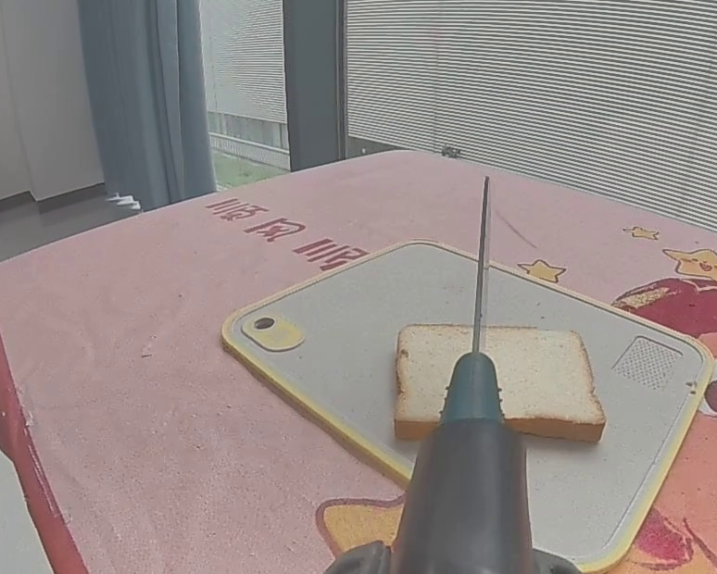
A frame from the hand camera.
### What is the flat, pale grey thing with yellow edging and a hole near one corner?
It is a cutting board.

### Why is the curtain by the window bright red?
The curtain isn't red; it is a greyish blue.

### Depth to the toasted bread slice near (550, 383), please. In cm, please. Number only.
21.6

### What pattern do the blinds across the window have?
Thin horizontal lines

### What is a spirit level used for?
It is used to check whether a surface is perfectly horizontal or vertical.

